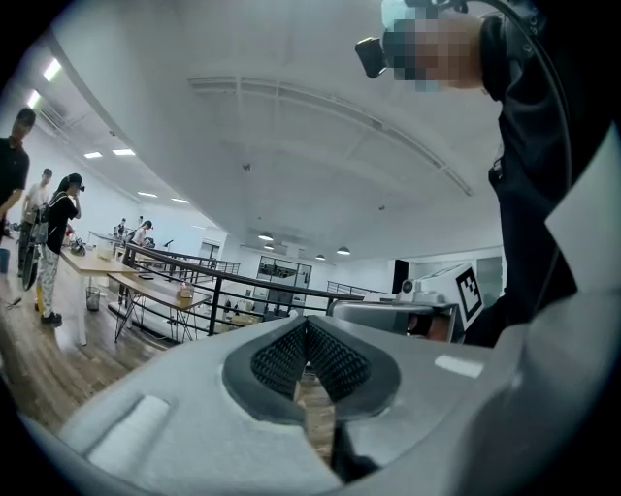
(1) Give me the depth of point <354, 180>.
Solution: It's about 3.16 meters away.
(2) Of point <402, 266> and point <206, 139>, which lies nearer to the camera?
Solution: Point <206, 139>, by the look of it.
(3) Taking 5 meters as the threshold, is point <326, 125> beyond it from the camera? Return a boolean.
Solution: false
(4) How far off is point <247, 139> from whoever took this picture?
Solution: Roughly 2.49 meters.
